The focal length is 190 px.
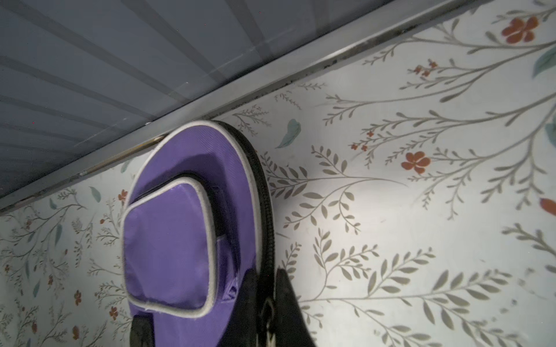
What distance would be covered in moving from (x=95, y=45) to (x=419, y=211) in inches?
9.94

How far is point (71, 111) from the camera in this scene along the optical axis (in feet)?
0.666

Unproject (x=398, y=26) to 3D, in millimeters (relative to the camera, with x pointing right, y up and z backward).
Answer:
(98, 102, -148)

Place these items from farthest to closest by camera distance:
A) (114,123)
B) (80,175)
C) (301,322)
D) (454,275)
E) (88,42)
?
(80,175) → (114,123) → (88,42) → (454,275) → (301,322)

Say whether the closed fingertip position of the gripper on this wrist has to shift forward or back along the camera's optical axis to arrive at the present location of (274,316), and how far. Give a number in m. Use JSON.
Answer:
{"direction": "back", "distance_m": 0.026}

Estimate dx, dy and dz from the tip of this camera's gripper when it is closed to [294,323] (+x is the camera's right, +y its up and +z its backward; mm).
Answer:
(8, 2, 29)

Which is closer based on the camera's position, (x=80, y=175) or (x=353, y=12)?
(x=353, y=12)

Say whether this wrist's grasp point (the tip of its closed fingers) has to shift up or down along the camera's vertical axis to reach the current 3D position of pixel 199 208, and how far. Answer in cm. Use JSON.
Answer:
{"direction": "up", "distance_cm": 2.6}

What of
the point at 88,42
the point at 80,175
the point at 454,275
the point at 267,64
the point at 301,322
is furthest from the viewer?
the point at 80,175

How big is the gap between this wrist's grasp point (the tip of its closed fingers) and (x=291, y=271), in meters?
0.066

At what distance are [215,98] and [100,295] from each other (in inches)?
10.19

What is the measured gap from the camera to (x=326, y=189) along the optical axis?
0.151 meters

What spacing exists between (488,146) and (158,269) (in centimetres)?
24.8

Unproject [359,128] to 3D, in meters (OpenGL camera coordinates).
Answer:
(0.067, 0.030, -0.147)

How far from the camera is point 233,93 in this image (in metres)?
0.198

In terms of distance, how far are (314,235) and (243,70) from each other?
0.521 feet

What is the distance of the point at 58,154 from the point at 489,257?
0.460m

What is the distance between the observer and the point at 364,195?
141mm

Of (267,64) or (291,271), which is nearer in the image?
(291,271)

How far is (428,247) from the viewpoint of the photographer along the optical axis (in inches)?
4.91

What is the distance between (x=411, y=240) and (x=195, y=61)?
0.213 m

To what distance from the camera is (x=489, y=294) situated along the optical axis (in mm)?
113

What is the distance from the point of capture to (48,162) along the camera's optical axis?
289mm

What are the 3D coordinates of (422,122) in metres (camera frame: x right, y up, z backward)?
(0.104, 0.030, -0.133)

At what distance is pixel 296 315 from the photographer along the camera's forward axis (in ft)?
0.225

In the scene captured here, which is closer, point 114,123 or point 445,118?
point 445,118

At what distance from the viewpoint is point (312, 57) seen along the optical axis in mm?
172
